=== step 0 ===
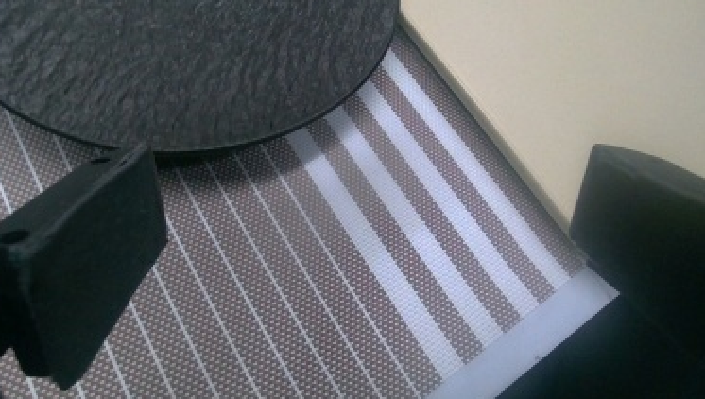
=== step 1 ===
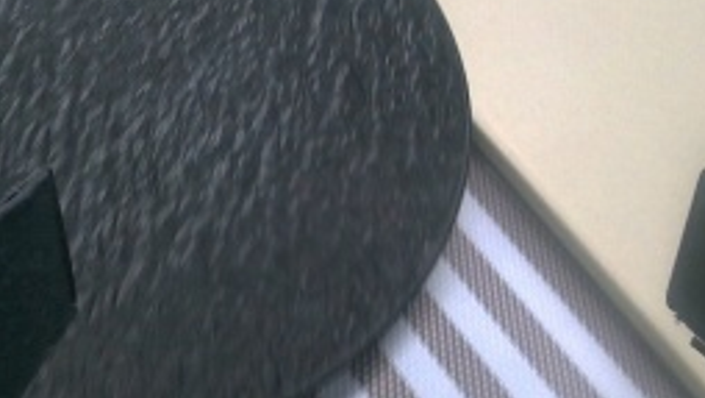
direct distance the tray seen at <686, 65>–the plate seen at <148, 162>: 7.9in
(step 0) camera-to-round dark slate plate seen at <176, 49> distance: 7.3in
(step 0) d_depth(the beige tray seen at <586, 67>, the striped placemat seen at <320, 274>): 2.8in
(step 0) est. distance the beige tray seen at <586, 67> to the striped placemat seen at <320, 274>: 7.8in
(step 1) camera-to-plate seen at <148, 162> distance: 6.7in
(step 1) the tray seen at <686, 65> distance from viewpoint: 9.3in
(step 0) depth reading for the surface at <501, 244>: 7.5in
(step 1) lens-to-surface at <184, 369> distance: 5.4in
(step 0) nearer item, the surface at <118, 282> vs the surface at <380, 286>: the surface at <118, 282>
